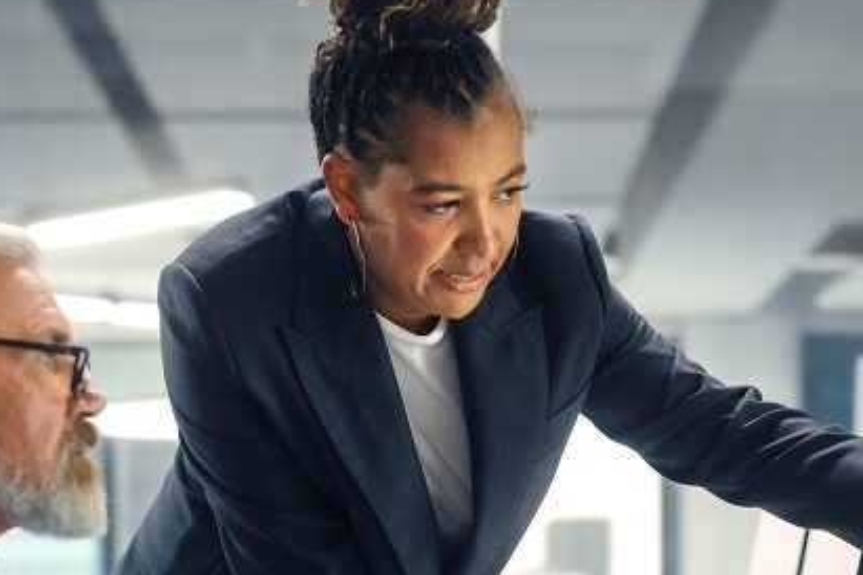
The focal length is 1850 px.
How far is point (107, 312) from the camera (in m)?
4.766
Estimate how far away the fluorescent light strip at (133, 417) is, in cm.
470.7
